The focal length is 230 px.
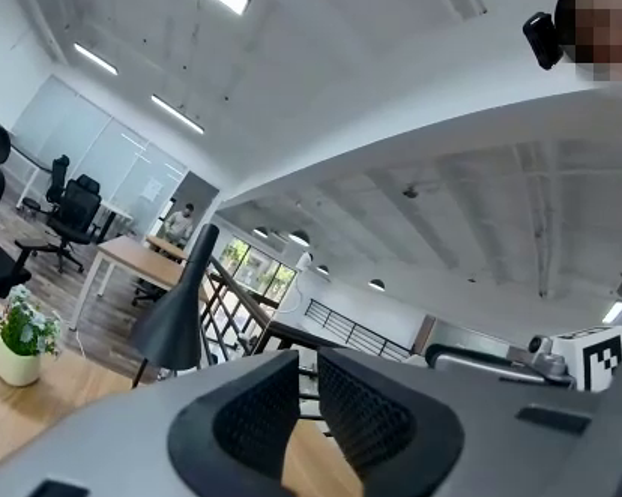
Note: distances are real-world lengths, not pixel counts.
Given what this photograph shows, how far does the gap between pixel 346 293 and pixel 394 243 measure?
9.567 ft

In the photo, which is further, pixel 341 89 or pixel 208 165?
pixel 208 165

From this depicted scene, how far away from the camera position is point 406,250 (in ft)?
17.07

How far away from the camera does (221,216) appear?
669.2cm

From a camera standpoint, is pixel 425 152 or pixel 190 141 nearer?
pixel 425 152

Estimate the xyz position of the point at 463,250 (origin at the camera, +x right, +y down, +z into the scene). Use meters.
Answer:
(2.984, 0.058, 3.986)

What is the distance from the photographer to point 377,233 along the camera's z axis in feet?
16.91

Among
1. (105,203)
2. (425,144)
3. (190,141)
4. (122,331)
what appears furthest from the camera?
(190,141)

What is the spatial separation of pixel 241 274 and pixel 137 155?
4225 mm

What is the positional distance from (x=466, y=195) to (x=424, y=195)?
0.65 m

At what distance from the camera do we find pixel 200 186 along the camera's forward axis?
4894 mm

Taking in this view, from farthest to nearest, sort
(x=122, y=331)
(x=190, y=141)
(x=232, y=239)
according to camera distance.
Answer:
1. (x=232, y=239)
2. (x=190, y=141)
3. (x=122, y=331)

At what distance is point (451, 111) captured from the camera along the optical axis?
835 mm

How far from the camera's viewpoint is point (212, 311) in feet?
7.07

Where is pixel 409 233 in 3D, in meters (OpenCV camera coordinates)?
(2.022, -0.295, 4.451)

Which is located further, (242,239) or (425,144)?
(242,239)

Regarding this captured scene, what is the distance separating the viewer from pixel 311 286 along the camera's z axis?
780.6cm

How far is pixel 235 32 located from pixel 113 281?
3.80 metres

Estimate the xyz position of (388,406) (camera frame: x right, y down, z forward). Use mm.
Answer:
(24, 49, 61)

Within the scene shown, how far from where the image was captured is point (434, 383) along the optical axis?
2.57 inches

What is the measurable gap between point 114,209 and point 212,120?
2.84 m

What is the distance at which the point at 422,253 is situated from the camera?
4.94 metres

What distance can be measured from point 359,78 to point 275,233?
548.9 cm
